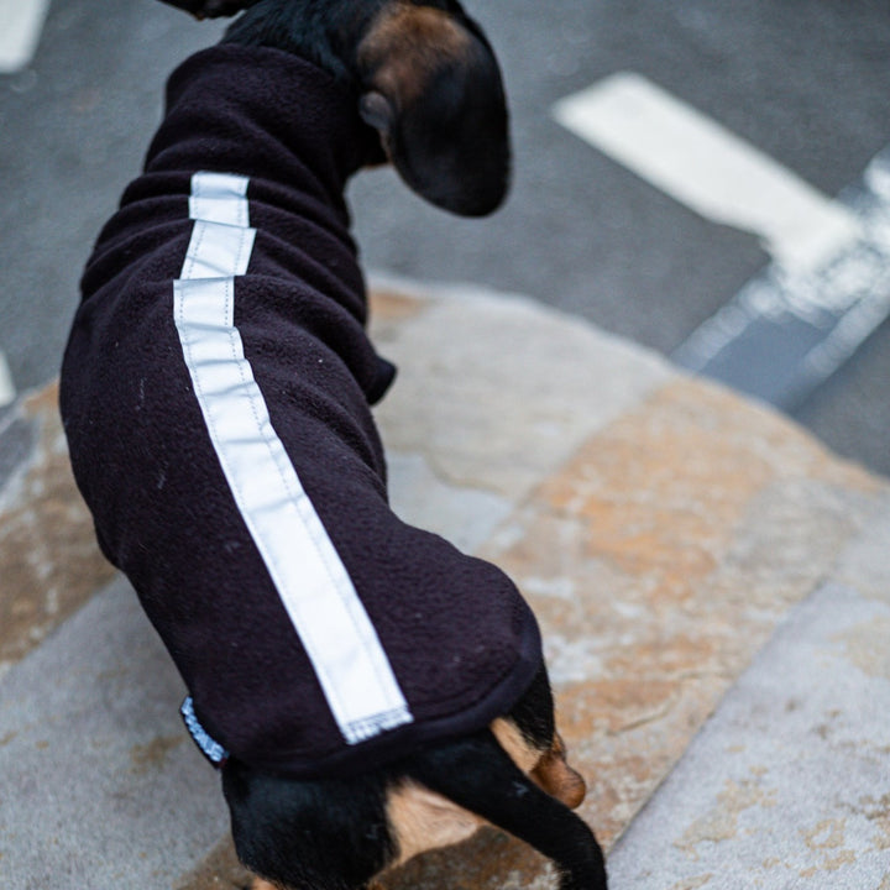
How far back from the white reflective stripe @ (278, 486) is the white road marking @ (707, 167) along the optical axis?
86.9 centimeters
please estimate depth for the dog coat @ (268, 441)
80.1 centimeters
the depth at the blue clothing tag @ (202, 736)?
80.0 centimeters
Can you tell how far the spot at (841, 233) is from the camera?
160.6 centimeters
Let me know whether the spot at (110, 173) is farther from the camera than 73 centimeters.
yes
